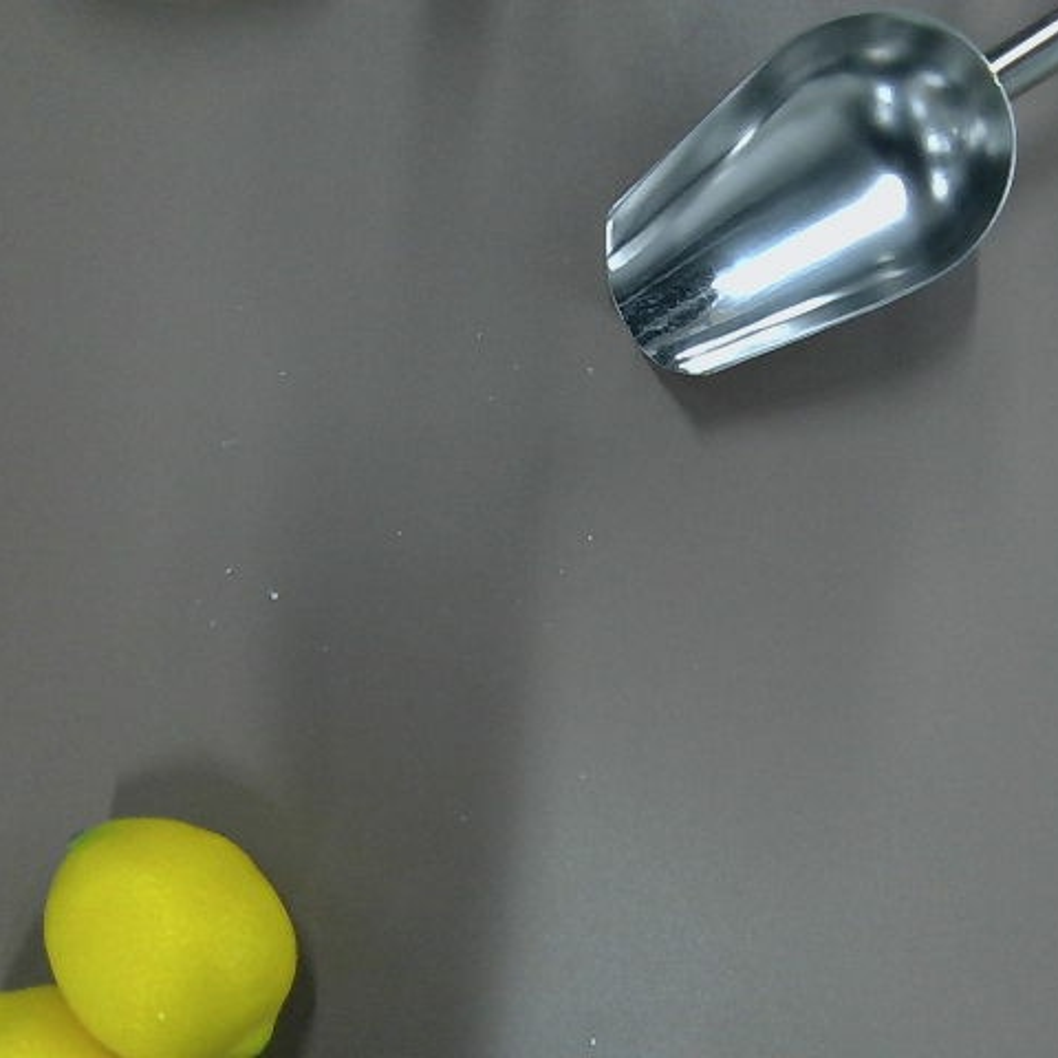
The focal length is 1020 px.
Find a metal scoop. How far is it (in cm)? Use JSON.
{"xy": [810, 197], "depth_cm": 35.4}
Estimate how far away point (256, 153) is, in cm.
38.4
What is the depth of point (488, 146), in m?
0.383
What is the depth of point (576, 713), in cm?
36.9
